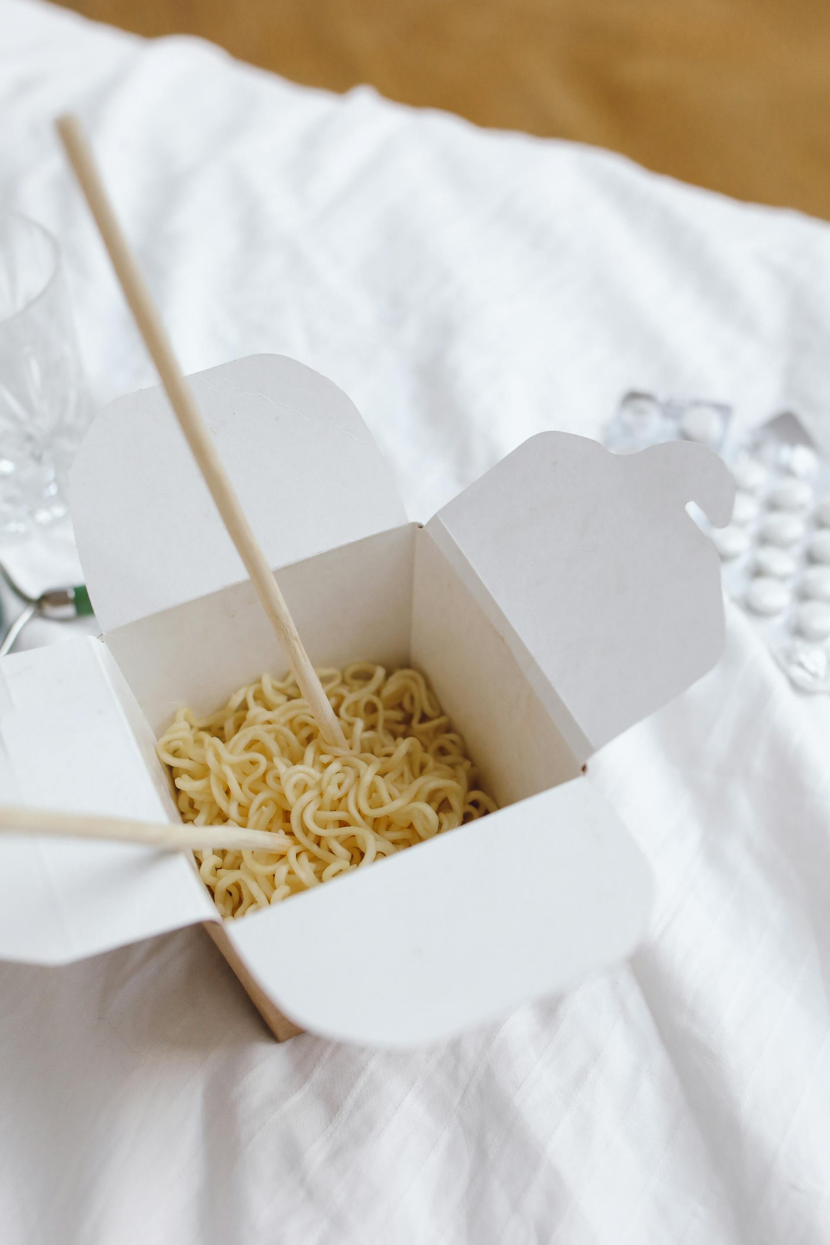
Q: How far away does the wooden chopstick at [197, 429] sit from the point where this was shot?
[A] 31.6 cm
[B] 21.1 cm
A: A
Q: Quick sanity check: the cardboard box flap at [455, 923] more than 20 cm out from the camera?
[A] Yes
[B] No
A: A
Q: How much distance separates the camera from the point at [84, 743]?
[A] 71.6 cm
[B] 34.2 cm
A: B
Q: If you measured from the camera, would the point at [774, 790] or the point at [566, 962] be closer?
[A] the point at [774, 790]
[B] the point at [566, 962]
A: B
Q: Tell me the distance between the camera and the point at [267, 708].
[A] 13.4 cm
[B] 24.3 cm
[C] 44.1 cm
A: C
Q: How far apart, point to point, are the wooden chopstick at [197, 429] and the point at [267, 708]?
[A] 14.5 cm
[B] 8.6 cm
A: A
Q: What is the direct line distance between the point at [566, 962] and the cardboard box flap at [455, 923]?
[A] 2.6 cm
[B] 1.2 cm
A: A
